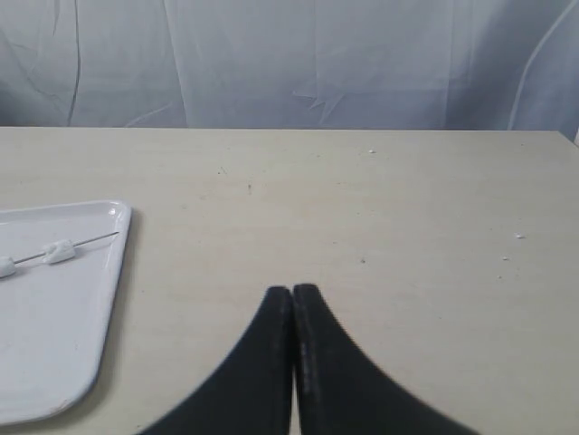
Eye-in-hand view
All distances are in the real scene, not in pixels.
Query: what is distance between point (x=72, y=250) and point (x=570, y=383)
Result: approx. 16.6 in
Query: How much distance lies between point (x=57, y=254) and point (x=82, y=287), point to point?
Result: approx. 2.3 in
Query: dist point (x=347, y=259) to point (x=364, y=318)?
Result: approx. 2.9 in
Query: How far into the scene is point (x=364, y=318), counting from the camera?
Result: approx. 14.0 in
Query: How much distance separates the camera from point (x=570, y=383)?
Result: approx. 11.9 in
